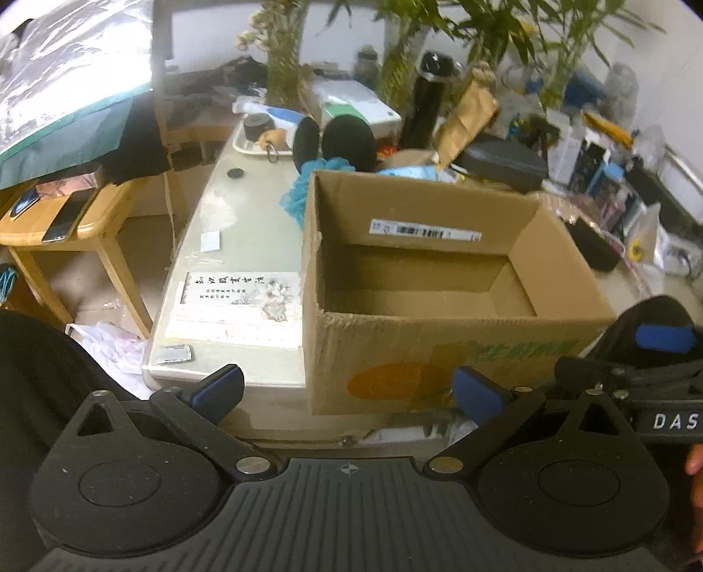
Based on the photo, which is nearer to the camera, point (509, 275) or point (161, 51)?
point (509, 275)

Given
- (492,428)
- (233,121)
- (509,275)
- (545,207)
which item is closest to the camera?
(492,428)

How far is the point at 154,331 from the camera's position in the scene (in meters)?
0.336

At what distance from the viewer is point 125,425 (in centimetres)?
6.4

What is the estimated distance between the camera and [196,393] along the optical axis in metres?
0.098

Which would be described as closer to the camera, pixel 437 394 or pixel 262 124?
pixel 437 394

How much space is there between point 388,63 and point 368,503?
0.764 metres

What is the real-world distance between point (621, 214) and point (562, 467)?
31.56 inches

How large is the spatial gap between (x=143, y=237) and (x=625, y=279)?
4.702ft

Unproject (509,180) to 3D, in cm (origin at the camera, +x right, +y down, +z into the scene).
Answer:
(33.8, -23.8, 59.9)

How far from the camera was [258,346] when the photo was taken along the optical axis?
34.8 centimetres

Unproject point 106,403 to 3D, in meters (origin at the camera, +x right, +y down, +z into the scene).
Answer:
(-0.071, 0.032, 0.072)

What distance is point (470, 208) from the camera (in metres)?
0.314

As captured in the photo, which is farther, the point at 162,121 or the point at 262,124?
the point at 162,121

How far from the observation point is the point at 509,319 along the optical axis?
0.640ft

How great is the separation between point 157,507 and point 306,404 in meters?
0.335

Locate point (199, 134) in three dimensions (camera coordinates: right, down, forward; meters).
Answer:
(-0.450, -0.477, 0.827)

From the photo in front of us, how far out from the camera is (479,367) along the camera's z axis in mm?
240

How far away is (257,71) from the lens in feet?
2.629

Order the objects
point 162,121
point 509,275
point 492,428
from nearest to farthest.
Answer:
point 492,428, point 509,275, point 162,121

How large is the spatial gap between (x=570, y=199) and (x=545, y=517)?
0.779 meters

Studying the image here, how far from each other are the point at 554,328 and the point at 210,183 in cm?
54.9

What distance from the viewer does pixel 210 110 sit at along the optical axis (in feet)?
2.814
